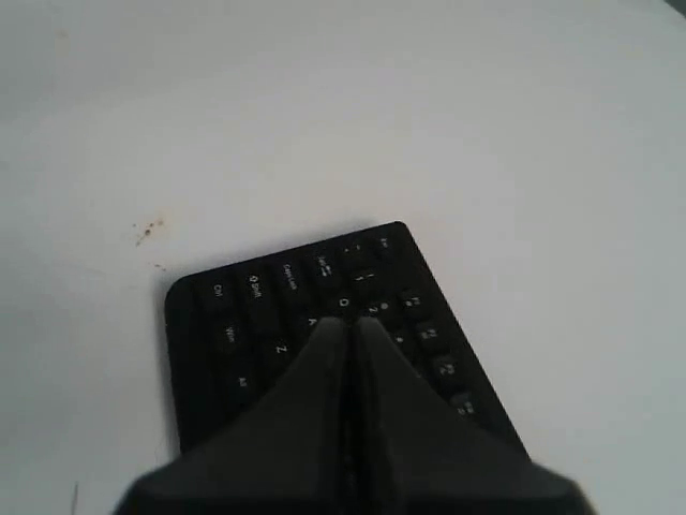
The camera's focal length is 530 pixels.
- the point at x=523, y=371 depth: 29.0 cm
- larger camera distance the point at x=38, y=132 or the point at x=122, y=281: the point at x=38, y=132
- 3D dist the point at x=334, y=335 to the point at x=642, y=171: 37.2 cm
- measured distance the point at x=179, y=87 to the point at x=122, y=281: 15.7 cm
